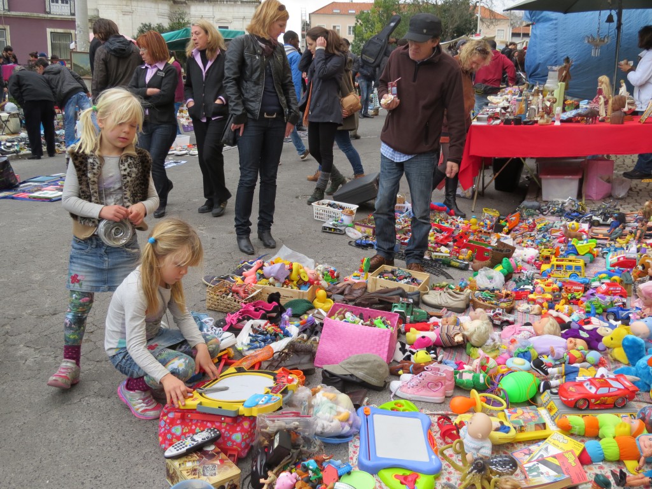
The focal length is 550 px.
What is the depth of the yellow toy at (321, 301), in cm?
417.2
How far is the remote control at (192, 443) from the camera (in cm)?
243.4
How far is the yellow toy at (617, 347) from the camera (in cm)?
339.3
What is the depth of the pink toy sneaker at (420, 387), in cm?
307.2
